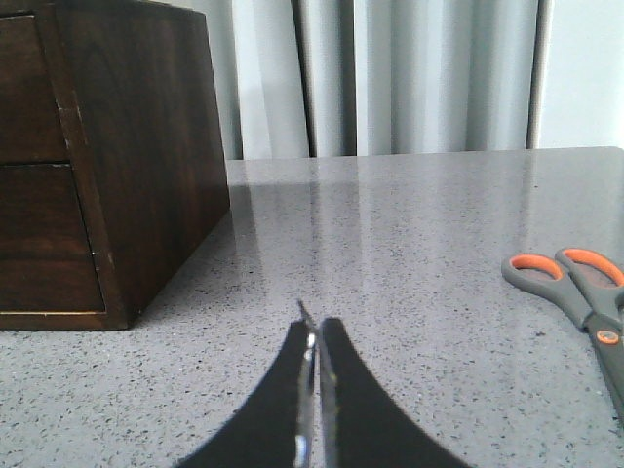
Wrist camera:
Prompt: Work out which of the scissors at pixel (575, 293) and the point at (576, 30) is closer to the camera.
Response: Closer: the scissors at pixel (575, 293)

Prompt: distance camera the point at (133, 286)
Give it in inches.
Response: The depth is 13 in.

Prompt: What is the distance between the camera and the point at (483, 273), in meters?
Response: Around 0.36 m.

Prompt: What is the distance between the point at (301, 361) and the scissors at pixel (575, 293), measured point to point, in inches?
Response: approx 11 in

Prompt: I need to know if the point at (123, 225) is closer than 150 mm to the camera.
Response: no

